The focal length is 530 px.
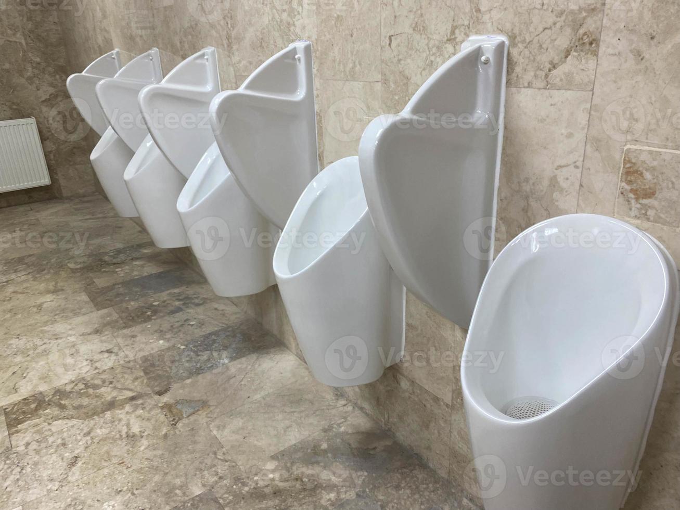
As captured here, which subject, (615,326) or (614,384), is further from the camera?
(615,326)

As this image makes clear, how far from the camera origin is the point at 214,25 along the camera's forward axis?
218cm

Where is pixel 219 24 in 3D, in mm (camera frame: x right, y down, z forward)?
(-481, -922, 2141)

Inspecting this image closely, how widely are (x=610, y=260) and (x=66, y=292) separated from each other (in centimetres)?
293

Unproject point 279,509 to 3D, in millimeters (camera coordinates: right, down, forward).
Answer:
(-180, 753, 1584)

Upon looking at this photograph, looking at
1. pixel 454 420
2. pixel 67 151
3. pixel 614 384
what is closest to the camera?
pixel 614 384

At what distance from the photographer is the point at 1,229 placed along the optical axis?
413 cm

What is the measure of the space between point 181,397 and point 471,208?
143 cm

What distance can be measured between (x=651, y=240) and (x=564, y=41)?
0.41 metres

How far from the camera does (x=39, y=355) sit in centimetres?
243

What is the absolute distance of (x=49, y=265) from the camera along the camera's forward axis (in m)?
3.44

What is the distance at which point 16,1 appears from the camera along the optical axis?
431 centimetres

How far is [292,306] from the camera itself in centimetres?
148

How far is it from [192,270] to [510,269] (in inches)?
100

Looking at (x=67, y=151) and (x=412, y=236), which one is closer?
(x=412, y=236)

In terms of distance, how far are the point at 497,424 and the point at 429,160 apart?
1.92 ft

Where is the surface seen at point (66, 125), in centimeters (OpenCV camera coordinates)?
(-246, -116, 481)

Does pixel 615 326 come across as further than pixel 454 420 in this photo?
No

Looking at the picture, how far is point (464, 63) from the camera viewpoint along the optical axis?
115cm

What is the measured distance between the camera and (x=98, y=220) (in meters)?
4.28

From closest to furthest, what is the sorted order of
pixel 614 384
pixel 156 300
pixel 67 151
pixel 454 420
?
pixel 614 384 → pixel 454 420 → pixel 156 300 → pixel 67 151

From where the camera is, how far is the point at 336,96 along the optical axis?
1681 millimetres

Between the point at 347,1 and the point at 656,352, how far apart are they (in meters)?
1.18
